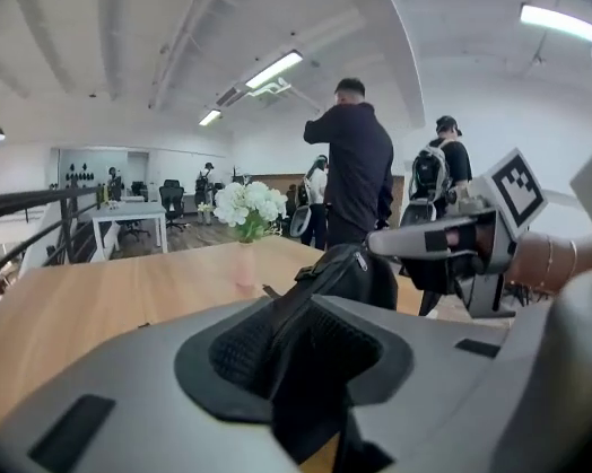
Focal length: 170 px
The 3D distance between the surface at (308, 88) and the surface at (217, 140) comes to 3.64 m.
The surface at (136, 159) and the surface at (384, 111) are 6.27 m apart.
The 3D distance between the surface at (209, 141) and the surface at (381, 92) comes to 5.04 m.
